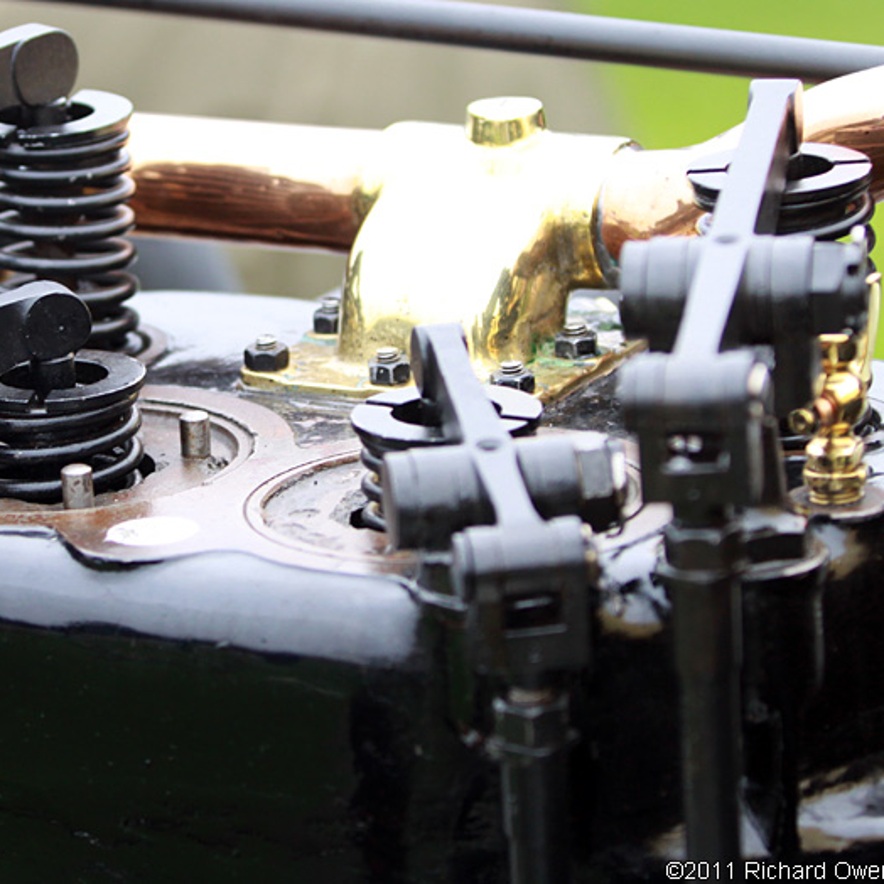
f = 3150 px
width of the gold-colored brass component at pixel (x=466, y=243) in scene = 132 millimeters
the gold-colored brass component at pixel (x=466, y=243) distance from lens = 1008 millimeters
